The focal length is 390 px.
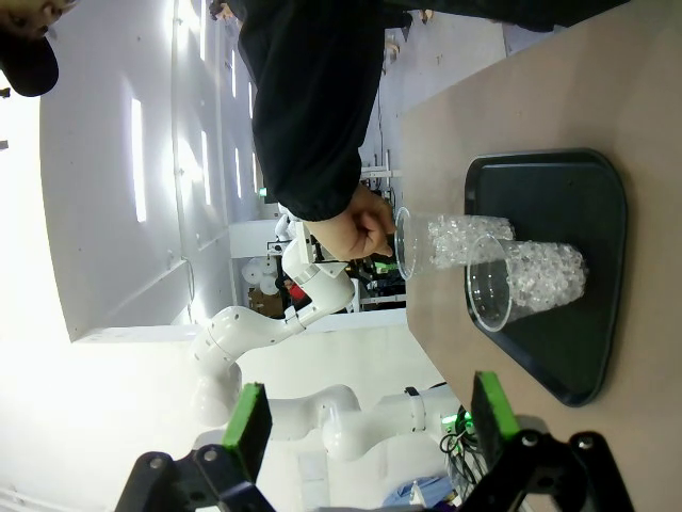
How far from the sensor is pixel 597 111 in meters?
0.29

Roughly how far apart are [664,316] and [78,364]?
4.689 feet

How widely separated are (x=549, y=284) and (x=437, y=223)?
17.4 cm

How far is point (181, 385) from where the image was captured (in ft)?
3.54

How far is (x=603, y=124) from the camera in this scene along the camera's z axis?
28.9cm

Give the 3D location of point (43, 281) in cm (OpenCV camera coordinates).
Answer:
(-104.6, 4.6, 112.2)

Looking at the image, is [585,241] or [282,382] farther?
[282,382]

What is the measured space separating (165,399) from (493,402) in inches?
46.57

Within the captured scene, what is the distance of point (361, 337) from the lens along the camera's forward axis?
1.10 meters

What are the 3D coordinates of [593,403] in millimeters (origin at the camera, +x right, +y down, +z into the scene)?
(270, 141, 325)

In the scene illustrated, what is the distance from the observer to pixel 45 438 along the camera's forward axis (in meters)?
1.07

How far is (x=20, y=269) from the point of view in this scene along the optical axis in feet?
3.67

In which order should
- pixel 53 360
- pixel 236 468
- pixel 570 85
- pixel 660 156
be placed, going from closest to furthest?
pixel 236 468 < pixel 660 156 < pixel 570 85 < pixel 53 360

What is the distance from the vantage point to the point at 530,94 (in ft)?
1.32

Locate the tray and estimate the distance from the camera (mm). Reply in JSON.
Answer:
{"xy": [575, 192], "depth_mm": 339}

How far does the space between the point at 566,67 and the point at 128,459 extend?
1.49 metres

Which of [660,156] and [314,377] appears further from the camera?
[314,377]

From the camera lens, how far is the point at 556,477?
85 mm
